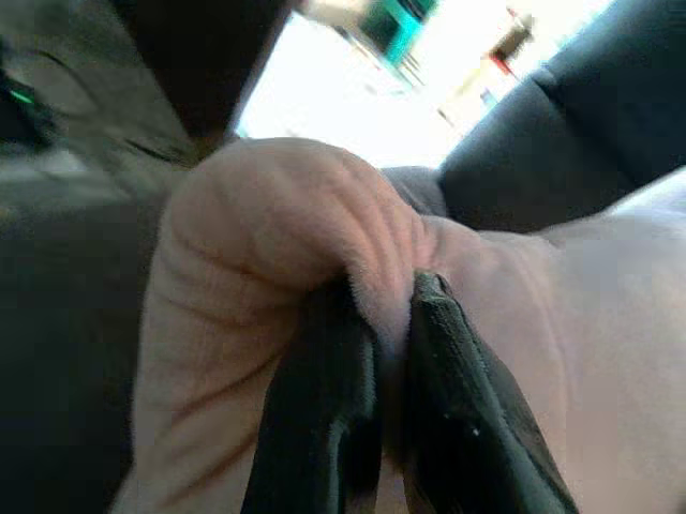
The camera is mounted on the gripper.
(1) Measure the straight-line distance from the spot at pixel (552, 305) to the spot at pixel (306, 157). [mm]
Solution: ~78 millimeters
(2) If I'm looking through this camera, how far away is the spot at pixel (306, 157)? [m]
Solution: ~0.076 meters
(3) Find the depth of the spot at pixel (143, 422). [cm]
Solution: ~9.6 centimeters
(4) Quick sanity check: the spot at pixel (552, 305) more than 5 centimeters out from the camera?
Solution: Yes
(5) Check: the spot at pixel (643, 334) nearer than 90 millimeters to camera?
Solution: No
